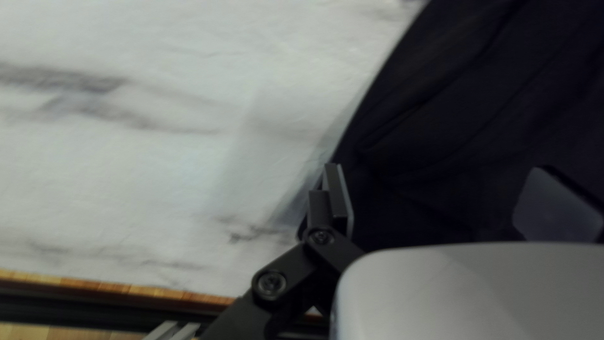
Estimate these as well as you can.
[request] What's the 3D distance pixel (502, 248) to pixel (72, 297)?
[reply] 10.5 inches
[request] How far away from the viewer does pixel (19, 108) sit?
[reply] 5.9 inches
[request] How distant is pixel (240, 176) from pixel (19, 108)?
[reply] 4.3 inches
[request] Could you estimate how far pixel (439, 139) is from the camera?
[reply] 7.1 inches
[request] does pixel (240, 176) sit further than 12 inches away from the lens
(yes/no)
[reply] no
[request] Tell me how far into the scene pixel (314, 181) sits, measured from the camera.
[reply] 8.3 inches
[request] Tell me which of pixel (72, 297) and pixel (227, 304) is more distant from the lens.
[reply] pixel (227, 304)
